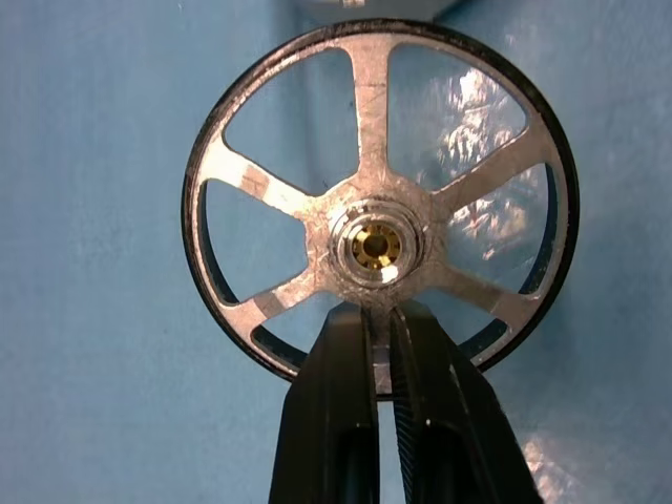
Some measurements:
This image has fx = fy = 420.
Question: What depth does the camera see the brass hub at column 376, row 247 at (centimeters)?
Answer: 9

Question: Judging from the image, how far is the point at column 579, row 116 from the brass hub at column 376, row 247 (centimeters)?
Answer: 9

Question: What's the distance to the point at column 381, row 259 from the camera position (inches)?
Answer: 4

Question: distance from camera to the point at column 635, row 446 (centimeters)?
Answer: 13

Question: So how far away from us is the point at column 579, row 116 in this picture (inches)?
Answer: 5

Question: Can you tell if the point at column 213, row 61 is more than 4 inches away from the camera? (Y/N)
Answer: Y

